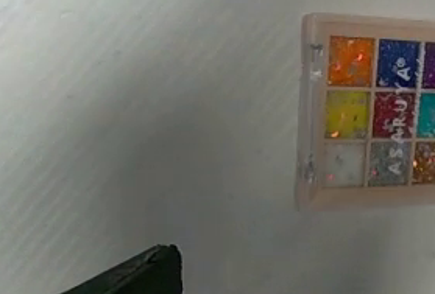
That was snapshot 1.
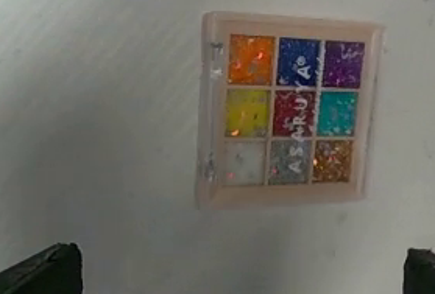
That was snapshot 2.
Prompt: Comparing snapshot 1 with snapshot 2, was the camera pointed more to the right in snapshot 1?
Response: No

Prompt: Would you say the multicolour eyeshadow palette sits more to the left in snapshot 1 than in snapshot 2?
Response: No

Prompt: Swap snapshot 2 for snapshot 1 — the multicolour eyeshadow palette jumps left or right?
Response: Right

